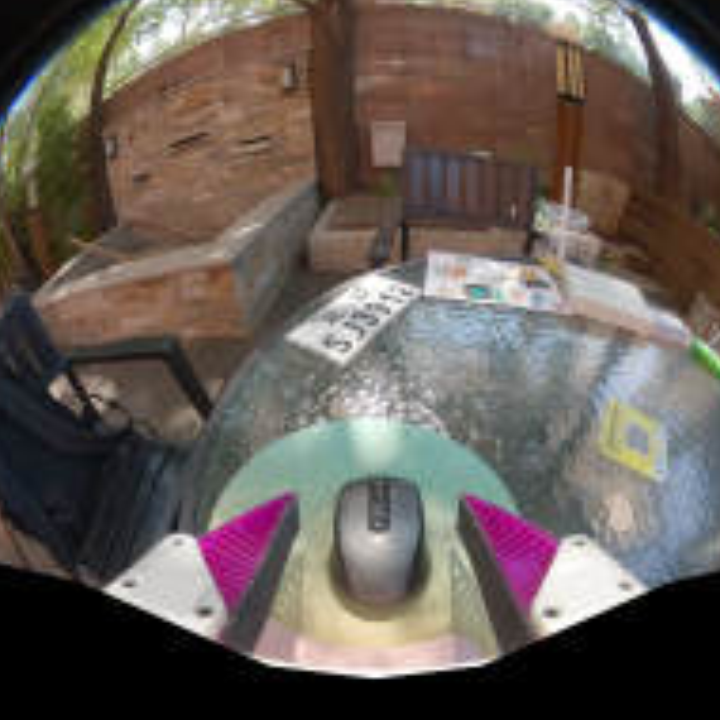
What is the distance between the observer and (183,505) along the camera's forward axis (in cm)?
22.1

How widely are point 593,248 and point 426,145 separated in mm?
2018

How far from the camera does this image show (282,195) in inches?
88.54

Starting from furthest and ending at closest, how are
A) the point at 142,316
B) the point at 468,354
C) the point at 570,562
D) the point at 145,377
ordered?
the point at 142,316
the point at 145,377
the point at 468,354
the point at 570,562

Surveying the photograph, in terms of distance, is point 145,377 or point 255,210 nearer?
point 145,377

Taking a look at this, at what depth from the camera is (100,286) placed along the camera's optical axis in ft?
4.797

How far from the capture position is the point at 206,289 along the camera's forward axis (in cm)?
146.9

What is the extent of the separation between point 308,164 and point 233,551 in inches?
125.46

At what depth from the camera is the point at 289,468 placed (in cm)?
25.2

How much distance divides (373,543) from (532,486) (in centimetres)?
14.2

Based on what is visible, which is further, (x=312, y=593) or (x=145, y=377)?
(x=145, y=377)

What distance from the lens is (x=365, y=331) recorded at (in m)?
0.381

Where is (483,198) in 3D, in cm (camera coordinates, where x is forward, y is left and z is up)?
(99.2, -41.6, 56.3)

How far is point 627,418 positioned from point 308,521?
0.324 m

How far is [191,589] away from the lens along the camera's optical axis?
0.211 feet

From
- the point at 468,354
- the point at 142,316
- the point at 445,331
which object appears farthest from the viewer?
the point at 142,316

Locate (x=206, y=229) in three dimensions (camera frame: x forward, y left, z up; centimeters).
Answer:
(306.2, 163.9, 140.4)

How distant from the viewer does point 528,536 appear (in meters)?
0.095

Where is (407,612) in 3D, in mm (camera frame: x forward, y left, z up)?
(160, -28, -156)

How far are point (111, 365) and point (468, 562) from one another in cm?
209.2

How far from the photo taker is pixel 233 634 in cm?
5.5

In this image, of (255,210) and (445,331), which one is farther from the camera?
(255,210)

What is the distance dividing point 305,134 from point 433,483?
3.119 metres
